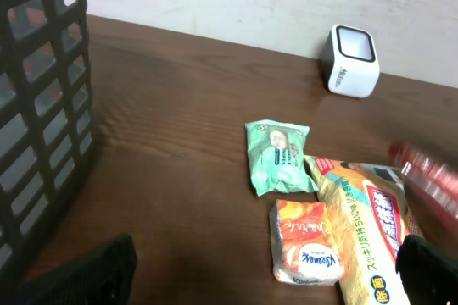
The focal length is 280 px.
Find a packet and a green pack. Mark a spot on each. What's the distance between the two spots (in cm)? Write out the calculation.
Packet: pixel (307, 259), depth: about 22.6 cm
Green pack: pixel (276, 139), depth: about 31.7 cm
Difference across the image: about 10.6 cm
Depth difference = 31.7 - 22.6 = 9.1 cm
Distance = sqrt(difference across the image^2 + depth difference^2) = sqrt(10.6^2 + 9.1^2) = 14.0 cm
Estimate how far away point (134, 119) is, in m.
0.331
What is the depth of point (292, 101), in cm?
45.0
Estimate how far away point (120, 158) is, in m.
0.286
